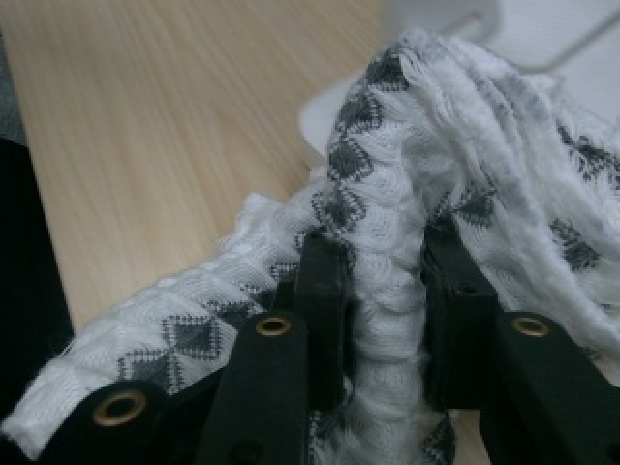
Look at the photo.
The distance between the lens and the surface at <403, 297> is 7.4 cm.
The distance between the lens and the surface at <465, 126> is 7.4 cm.
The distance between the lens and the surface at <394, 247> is 7.5 cm.
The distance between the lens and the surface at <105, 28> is 19.7 cm.
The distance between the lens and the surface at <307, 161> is 15.0 cm.
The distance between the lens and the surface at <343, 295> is 7.2 cm.
